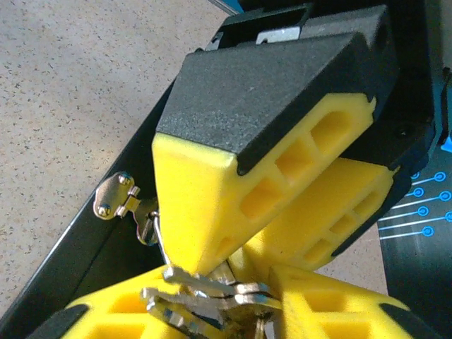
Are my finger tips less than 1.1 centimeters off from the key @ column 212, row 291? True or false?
false
